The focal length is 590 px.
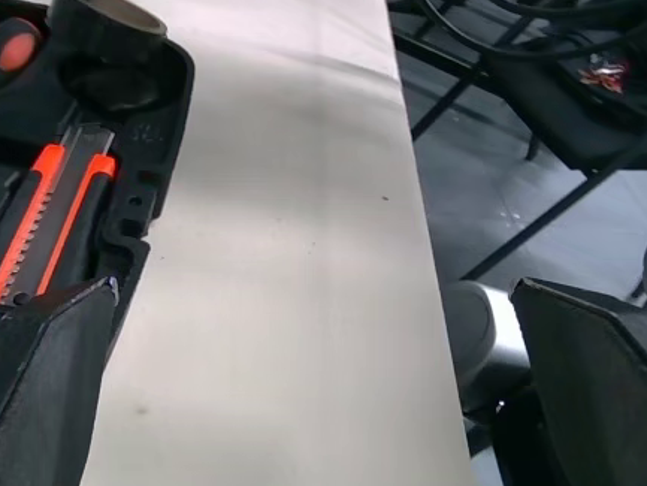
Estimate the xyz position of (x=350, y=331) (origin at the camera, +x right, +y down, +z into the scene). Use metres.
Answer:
(0.010, 0.034, 0.232)

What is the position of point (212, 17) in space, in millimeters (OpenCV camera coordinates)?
(-71, -143, 376)

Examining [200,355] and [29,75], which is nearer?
[200,355]

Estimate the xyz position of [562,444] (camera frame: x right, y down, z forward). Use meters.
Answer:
(0.035, 0.030, 0.089)

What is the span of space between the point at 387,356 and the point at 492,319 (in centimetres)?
15.0

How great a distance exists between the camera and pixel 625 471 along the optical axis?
0.247ft

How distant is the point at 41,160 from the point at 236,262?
0.085 meters

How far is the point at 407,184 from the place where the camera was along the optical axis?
0.308 meters

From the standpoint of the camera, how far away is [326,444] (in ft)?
0.641

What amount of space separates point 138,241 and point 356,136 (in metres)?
0.160

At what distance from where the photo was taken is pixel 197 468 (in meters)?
0.176

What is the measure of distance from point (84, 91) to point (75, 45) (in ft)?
0.078

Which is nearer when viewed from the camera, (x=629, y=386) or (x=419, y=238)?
(x=629, y=386)

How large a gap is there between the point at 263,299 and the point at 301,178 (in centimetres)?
8.0

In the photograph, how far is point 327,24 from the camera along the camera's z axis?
0.412 metres

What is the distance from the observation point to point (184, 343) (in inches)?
8.13

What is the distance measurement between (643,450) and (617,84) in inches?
49.79

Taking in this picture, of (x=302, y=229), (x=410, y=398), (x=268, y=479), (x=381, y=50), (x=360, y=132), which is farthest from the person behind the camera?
(x=381, y=50)

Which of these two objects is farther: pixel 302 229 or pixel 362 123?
pixel 362 123

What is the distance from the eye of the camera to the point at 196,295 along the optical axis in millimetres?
223

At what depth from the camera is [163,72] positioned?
27.8 centimetres

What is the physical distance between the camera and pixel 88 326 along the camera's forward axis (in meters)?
0.087

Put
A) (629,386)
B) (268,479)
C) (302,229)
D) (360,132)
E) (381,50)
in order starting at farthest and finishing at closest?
(381,50) > (360,132) > (302,229) > (268,479) > (629,386)
